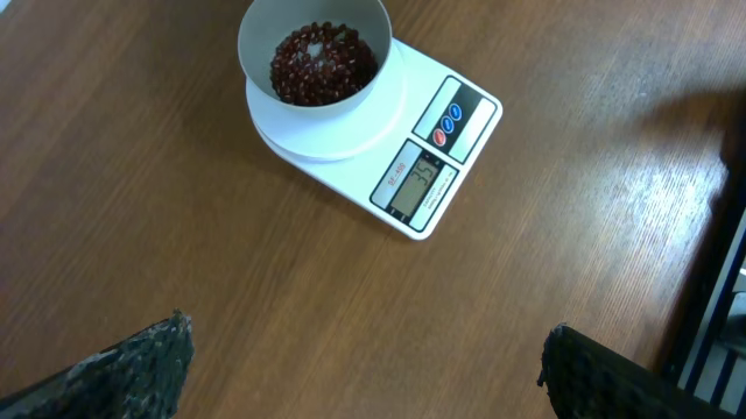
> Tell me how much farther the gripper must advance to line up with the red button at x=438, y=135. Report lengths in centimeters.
26.8 centimeters along the approach axis.
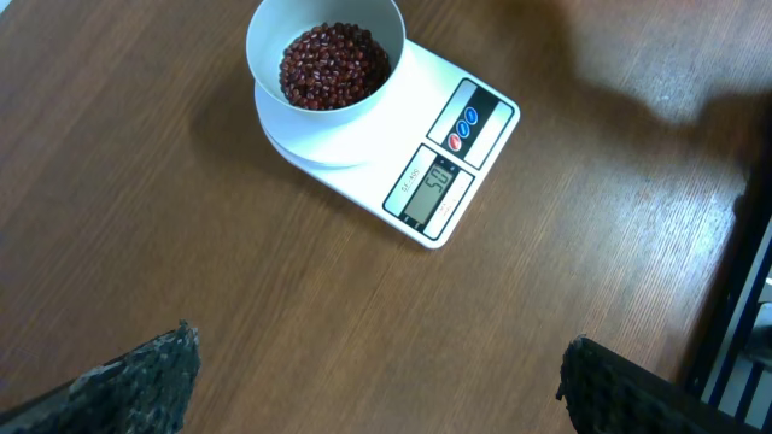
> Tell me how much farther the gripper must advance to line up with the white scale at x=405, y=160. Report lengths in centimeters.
25.4 centimeters along the approach axis.
